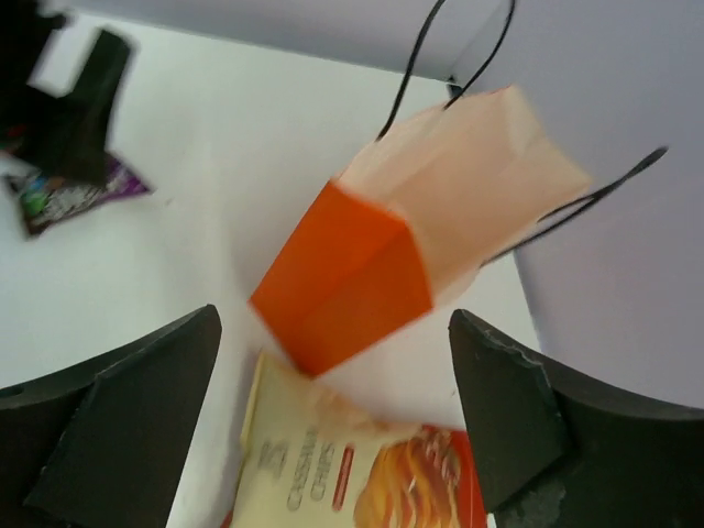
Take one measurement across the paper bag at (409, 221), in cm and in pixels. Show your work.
Actual size ≈ 31.3 cm
Edges: (272, 331), (537, 121)
Apparent size = √((537 − 272)² + (331 − 121)²) = 338 px
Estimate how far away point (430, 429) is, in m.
0.422
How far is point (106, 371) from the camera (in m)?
0.087
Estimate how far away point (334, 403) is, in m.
0.417
